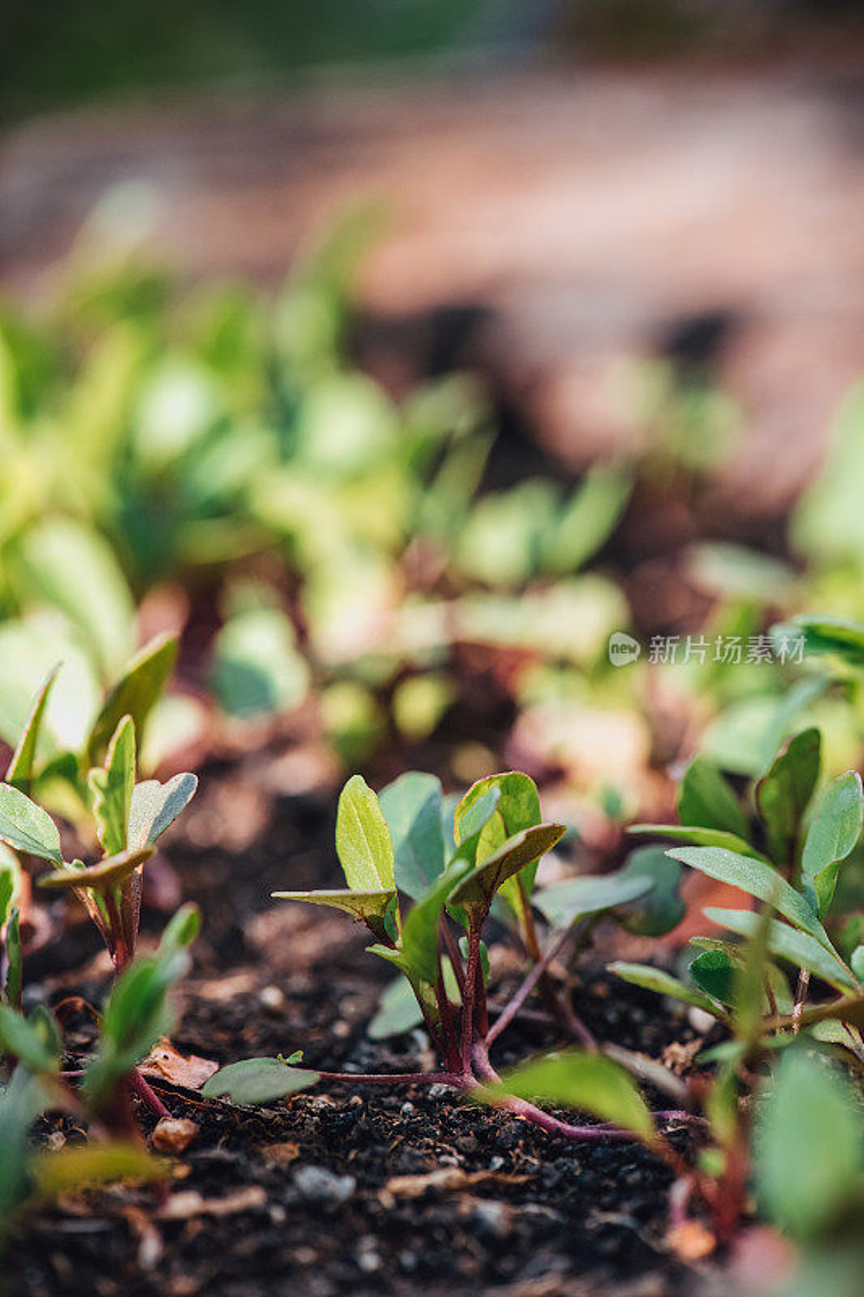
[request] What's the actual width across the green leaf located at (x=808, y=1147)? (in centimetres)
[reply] 1.6 centimetres, roughly.
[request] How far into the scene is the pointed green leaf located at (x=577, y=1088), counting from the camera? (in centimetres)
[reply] Close to 27.0 centimetres.
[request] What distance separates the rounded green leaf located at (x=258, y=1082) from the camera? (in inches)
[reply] The rounded green leaf located at (x=258, y=1082) sits about 12.1 inches away.
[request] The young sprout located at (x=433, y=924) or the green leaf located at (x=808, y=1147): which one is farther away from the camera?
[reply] The young sprout is the more distant one.
